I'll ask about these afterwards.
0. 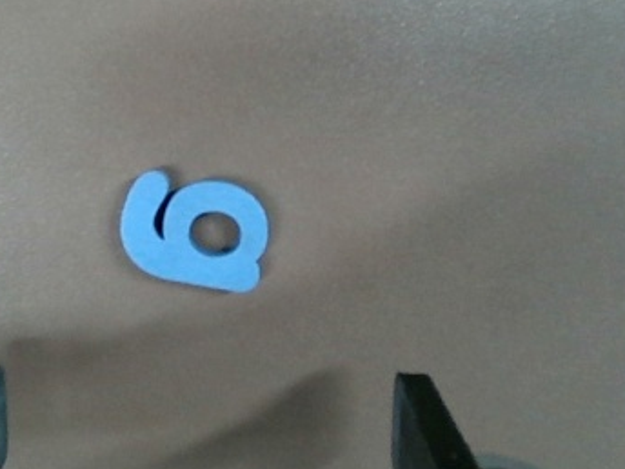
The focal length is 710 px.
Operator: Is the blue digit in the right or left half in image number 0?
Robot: left
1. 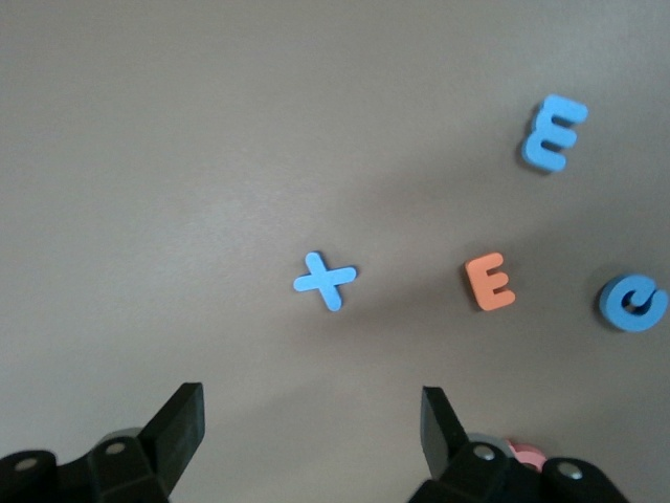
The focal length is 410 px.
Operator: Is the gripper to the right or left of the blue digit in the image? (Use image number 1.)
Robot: left
